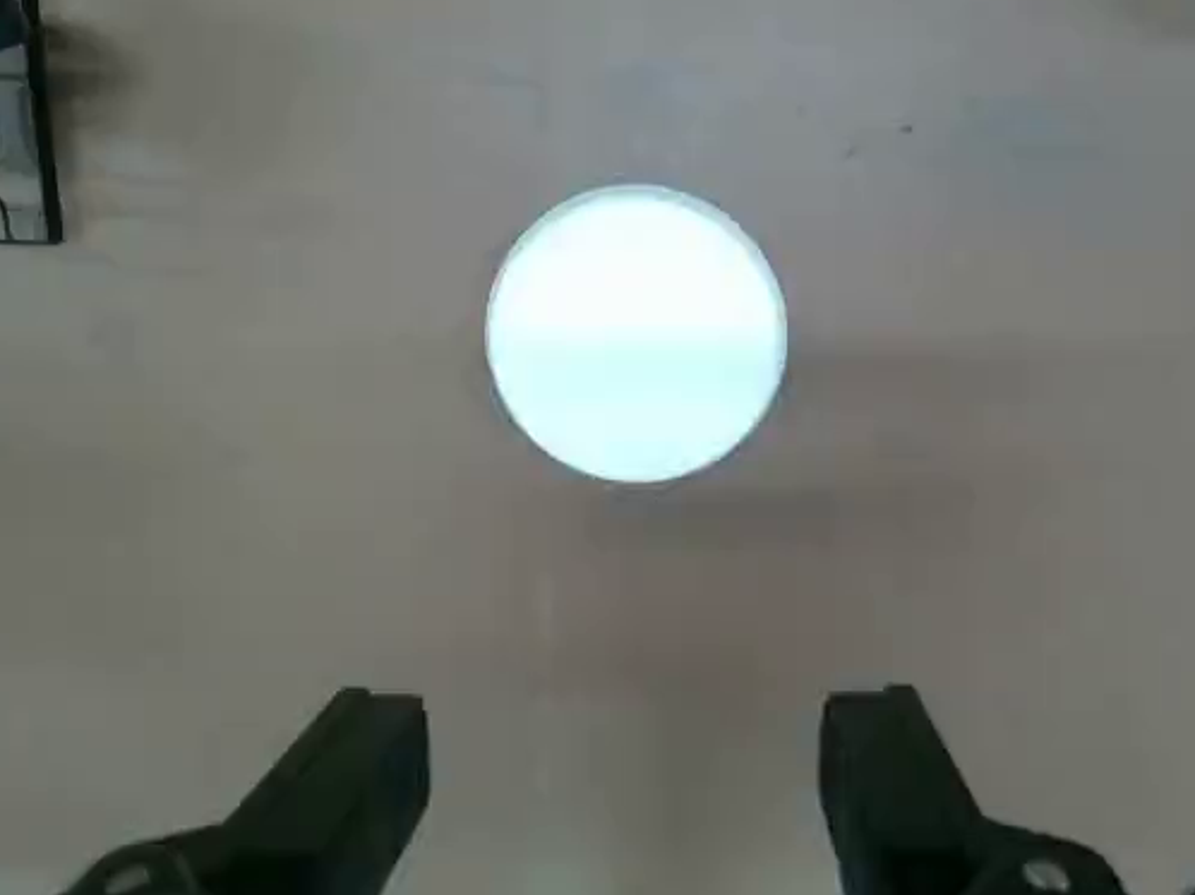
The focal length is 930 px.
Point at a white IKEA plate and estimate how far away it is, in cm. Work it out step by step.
Location: (637, 332)
Edge pixels: (485, 334), (785, 334)
Apparent size = 785 − 485 = 300 px
Real size ≈ 17.6 cm
Depth = focal length × real size ÷ apparent size = 930 × 17.6 ÷ 300 = 54.6 cm
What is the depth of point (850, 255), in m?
0.552
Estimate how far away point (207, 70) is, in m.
0.541
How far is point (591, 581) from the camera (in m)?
0.610
